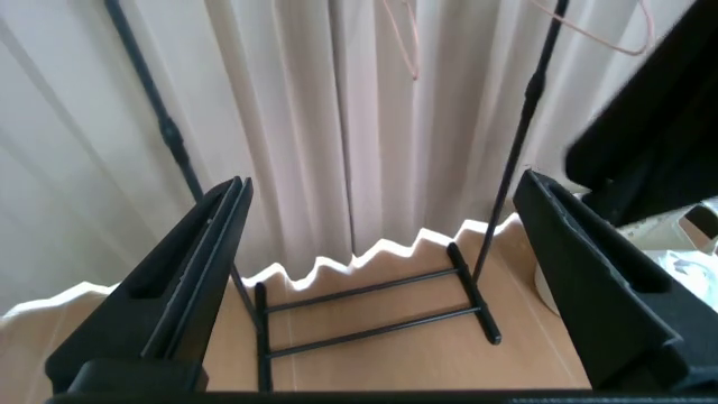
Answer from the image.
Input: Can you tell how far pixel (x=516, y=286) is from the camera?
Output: 134.2 centimeters
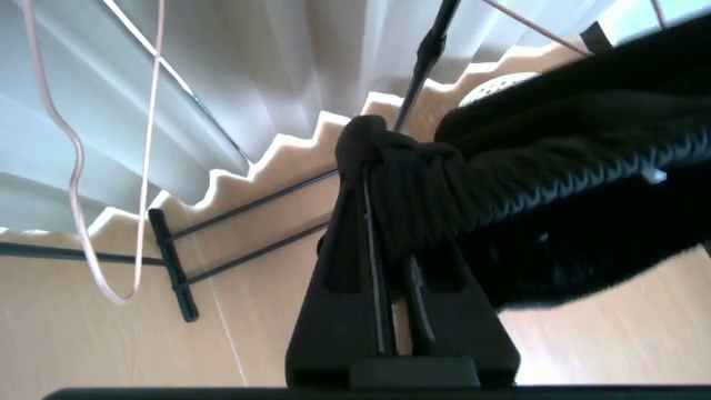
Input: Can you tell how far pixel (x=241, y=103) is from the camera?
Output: 92.1 centimeters
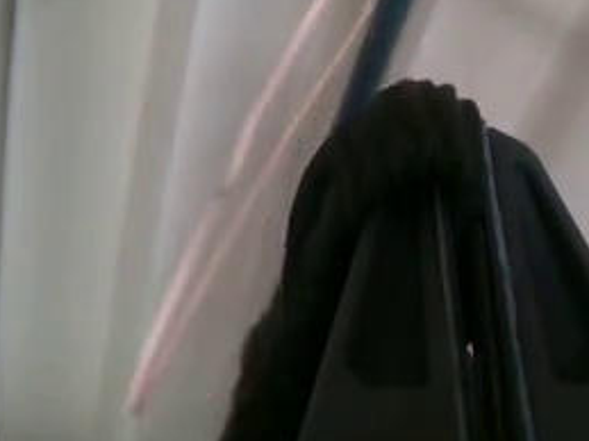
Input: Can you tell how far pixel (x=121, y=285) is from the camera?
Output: 98.7 centimeters
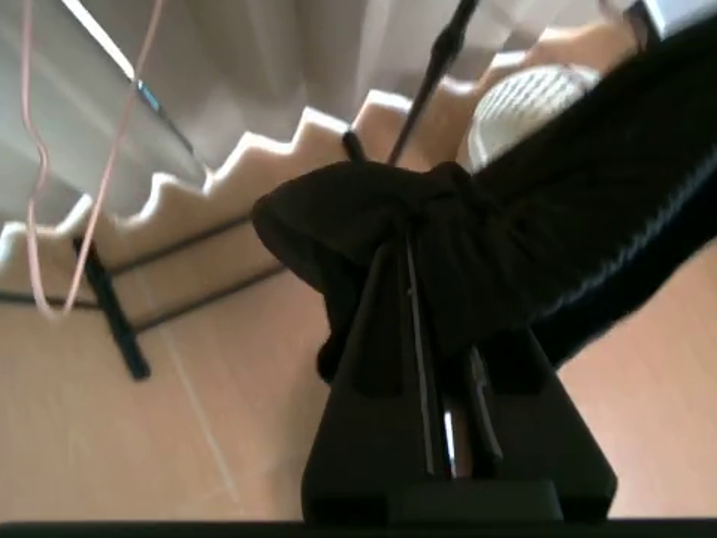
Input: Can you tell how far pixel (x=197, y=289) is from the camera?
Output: 132.1 centimeters
